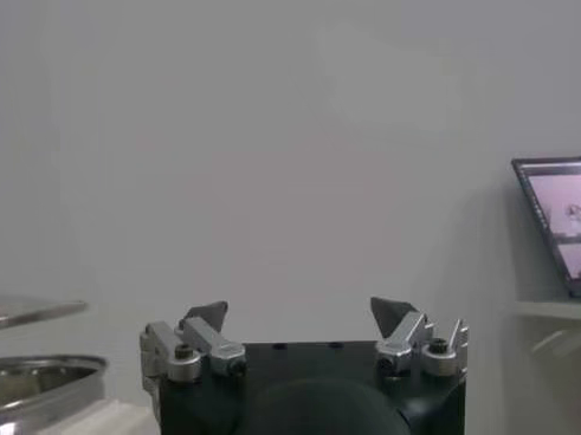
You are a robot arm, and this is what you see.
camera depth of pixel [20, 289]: 60 centimeters
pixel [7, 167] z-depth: 63 centimeters
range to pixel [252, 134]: 65 centimeters
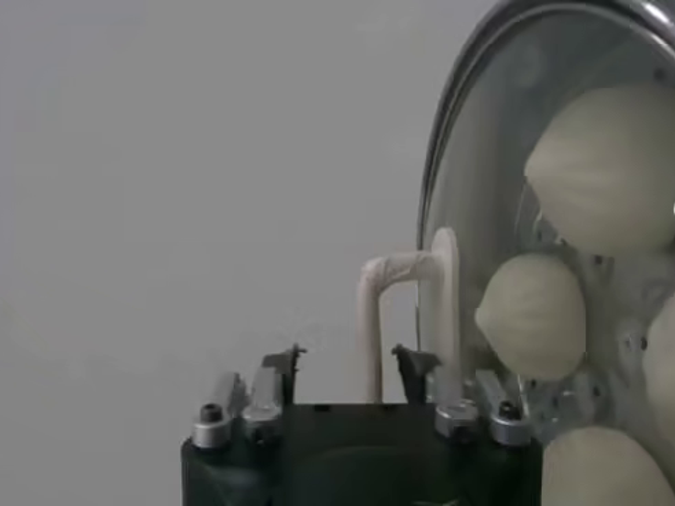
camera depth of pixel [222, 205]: 52 centimeters
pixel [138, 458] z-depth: 49 centimeters
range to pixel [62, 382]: 48 centimeters
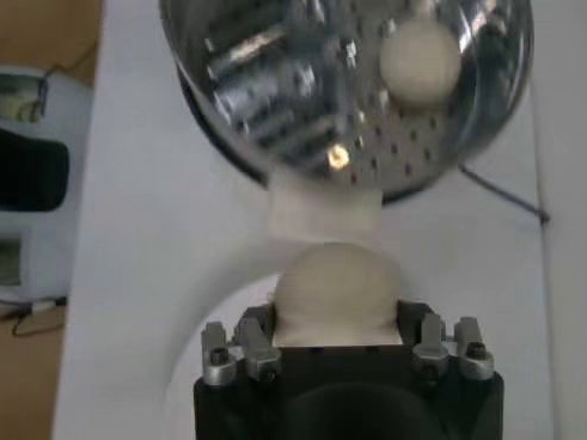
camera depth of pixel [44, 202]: 94 centimeters
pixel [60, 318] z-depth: 113 centimeters
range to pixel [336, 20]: 38 centimeters
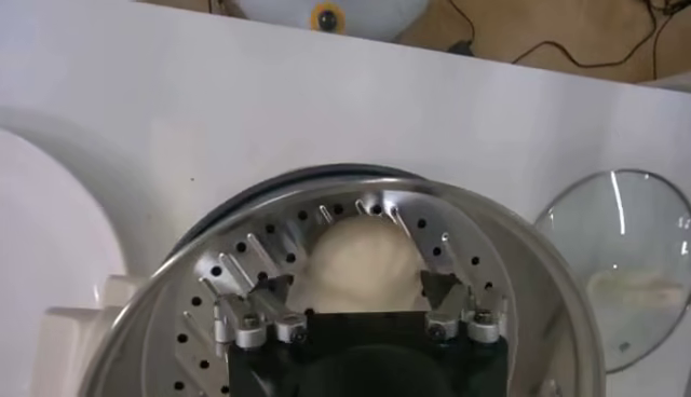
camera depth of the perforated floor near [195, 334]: 24 centimeters
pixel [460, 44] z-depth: 107 centimeters
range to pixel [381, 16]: 85 centimeters
